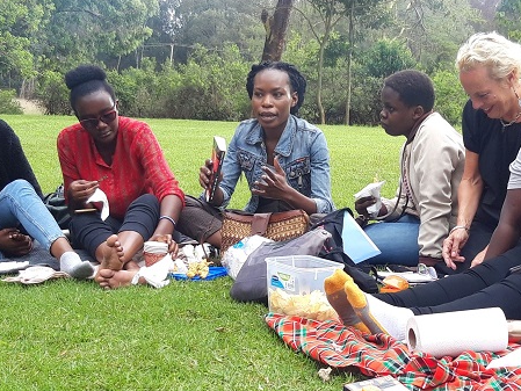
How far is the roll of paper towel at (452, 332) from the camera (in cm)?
334.0
